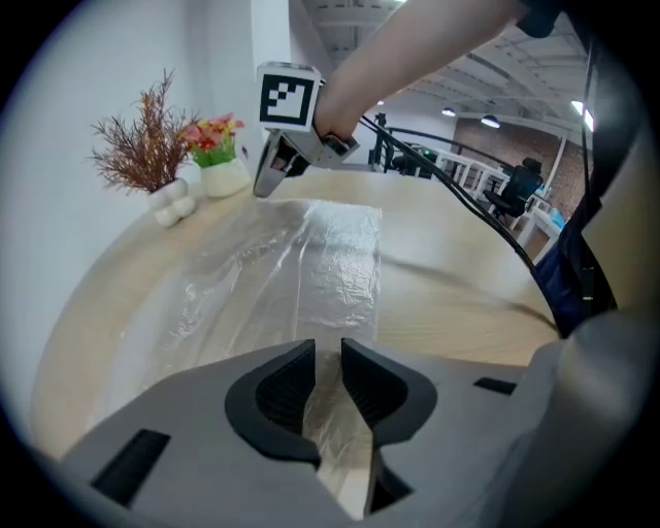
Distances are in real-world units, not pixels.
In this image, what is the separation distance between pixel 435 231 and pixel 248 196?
370 mm

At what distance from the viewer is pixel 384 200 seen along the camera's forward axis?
0.265 meters

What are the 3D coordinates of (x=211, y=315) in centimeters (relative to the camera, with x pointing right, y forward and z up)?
(-10.6, 12.5, -5.0)

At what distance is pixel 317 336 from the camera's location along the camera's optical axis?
0.112m

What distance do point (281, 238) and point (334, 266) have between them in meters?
0.085

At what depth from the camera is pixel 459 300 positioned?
121 mm

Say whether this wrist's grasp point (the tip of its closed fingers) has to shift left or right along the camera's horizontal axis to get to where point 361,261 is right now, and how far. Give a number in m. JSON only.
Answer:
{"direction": "right", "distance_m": 0.031}

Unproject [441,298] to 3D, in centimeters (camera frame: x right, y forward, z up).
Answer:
(11.0, 12.5, -3.4)

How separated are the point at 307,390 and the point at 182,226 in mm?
370

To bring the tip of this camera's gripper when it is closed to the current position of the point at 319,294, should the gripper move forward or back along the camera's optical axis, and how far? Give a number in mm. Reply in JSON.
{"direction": "forward", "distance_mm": 28}

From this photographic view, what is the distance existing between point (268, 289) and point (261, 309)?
0.022 metres

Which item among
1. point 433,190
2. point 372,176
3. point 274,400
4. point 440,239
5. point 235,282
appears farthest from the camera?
point 372,176

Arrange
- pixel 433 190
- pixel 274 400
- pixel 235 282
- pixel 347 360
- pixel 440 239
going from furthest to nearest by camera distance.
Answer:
pixel 433 190 > pixel 440 239 > pixel 235 282 > pixel 347 360 > pixel 274 400

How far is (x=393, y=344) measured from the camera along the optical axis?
0.103m

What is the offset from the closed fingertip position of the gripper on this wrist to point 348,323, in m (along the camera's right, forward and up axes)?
(0.010, 0.008, 0.005)

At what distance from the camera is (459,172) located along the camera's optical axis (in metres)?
1.564

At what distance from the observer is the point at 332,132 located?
17.0 centimetres

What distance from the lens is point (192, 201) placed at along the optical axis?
0.278 m

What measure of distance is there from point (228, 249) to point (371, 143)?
149.79 inches

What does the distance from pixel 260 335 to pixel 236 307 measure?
0.039 meters

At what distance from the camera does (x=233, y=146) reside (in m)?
0.288

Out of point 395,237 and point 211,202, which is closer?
point 395,237

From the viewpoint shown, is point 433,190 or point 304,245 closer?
point 304,245

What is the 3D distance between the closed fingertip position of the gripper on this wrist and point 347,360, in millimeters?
21

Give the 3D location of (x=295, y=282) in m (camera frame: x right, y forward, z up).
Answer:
(-0.028, 0.149, -0.019)

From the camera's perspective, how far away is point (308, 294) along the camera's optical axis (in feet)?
0.454
